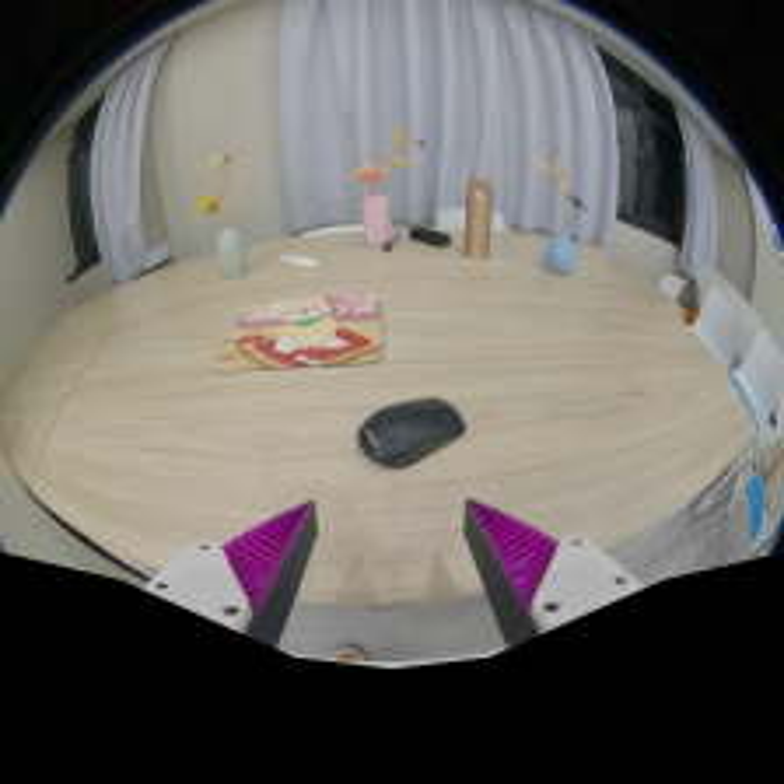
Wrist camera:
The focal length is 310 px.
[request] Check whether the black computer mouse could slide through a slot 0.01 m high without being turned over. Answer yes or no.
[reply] no
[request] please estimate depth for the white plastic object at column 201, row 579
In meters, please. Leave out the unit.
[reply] 0.070
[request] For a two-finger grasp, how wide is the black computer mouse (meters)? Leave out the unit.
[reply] 0.058
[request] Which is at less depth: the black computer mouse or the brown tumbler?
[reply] black computer mouse
